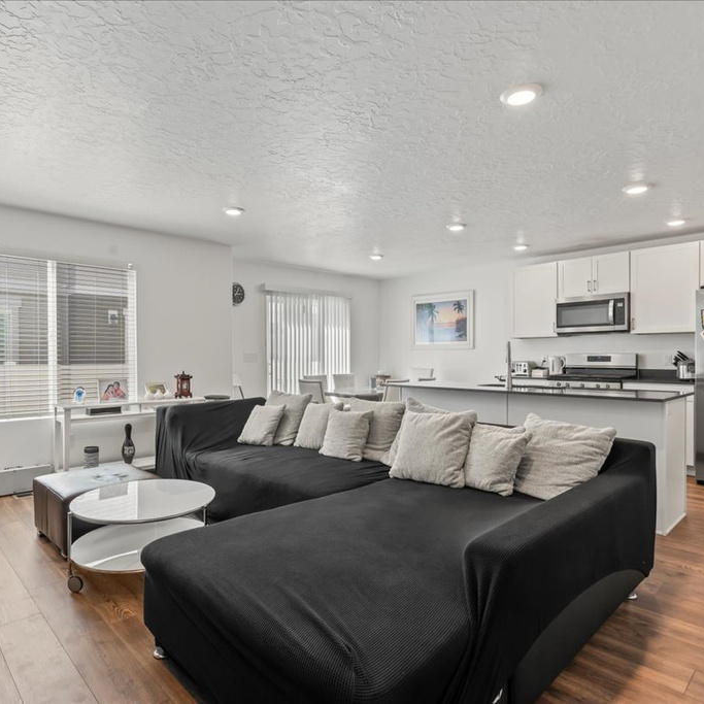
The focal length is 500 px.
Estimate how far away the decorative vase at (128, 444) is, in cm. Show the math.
Edge pixels: (128, 423), (128, 464)
True size ≈ 38.3 cm
Apparent size = 464 - 423 = 41 px
Distance from the camera = focal length * true size / apparent size = 500 * 38.3 / 41 = 467.1 cm
